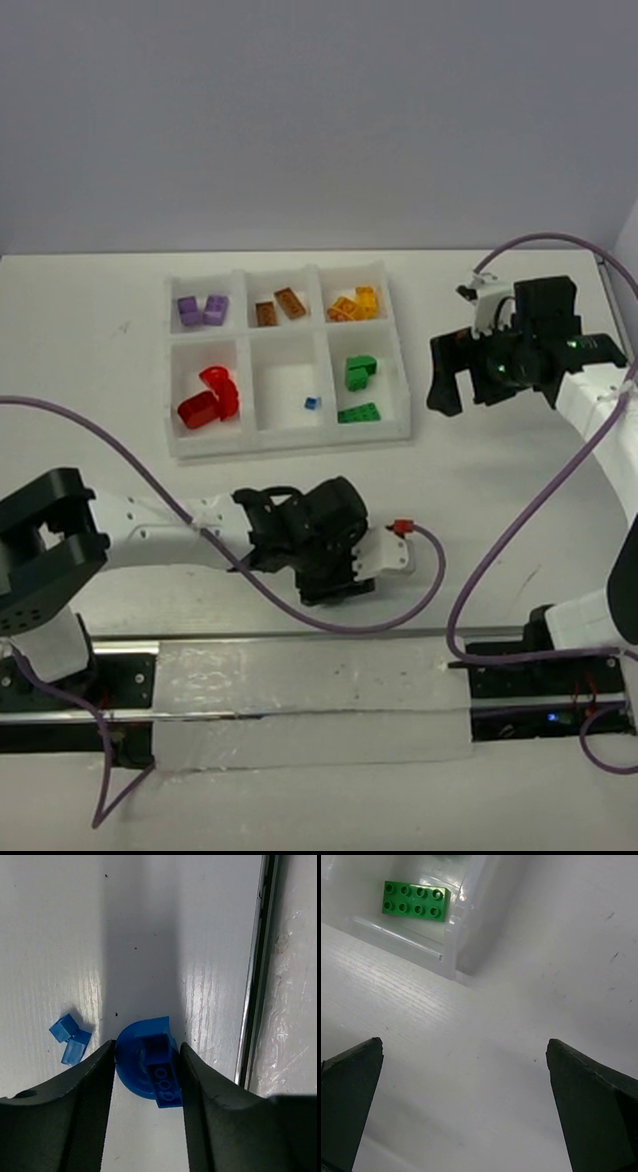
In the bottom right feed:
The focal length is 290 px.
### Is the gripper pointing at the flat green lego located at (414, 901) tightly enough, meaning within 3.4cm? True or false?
False

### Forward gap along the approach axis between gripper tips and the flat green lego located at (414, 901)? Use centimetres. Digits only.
17.7

